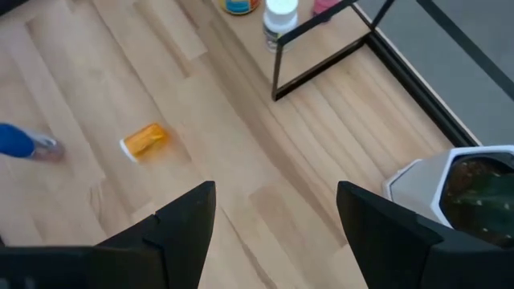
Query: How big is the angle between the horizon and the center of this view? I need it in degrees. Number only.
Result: 78
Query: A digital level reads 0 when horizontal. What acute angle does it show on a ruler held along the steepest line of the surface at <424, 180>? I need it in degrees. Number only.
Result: 87
